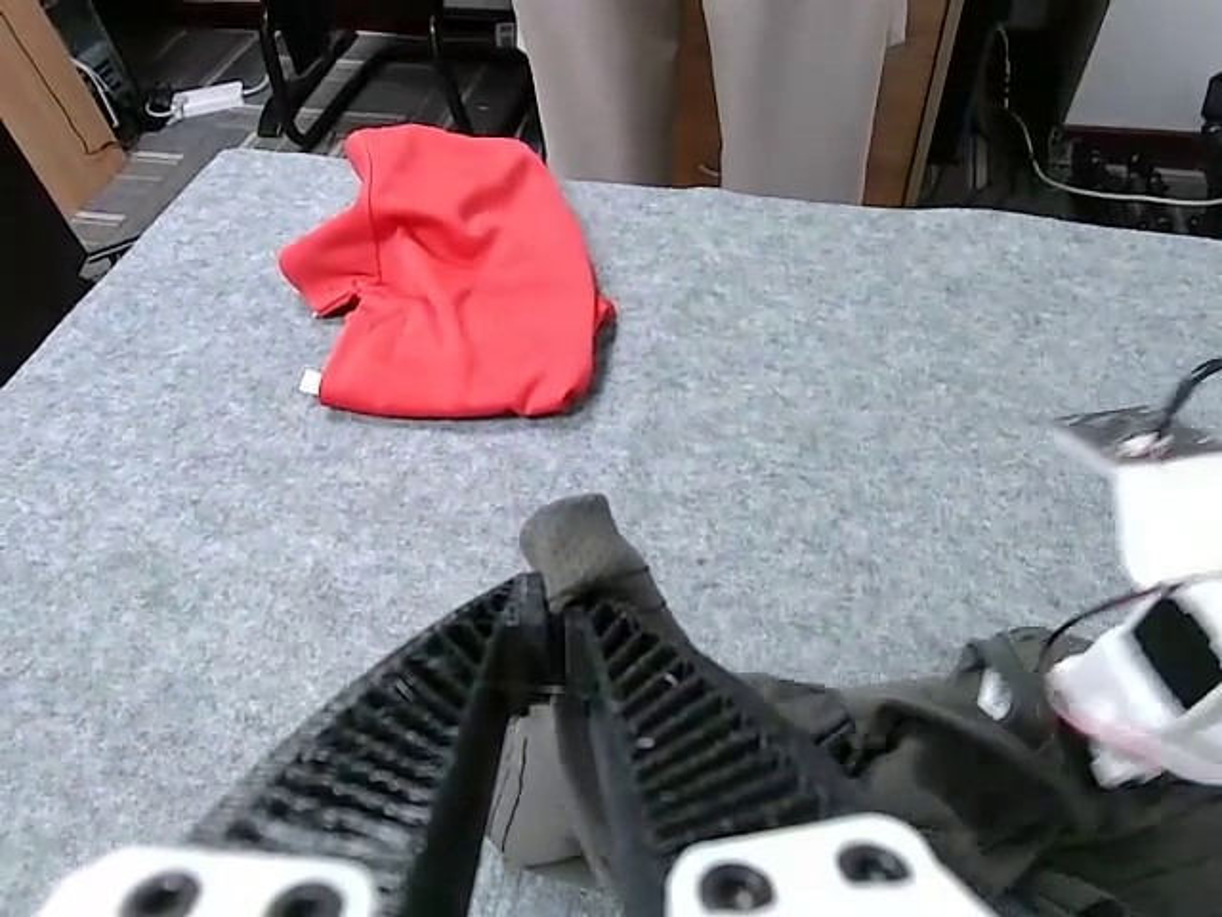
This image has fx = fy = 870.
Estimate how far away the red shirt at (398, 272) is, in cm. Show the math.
Real size ≈ 22.7 cm
Edges: (281, 272), (594, 272)
Size in pixels = 594 − 281 = 313 px
Depth = focal length × real size / size in pixels = 870 × 22.7 / 313 = 63.1 cm
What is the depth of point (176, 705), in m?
0.431
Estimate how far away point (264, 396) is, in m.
0.564
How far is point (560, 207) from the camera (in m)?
0.613
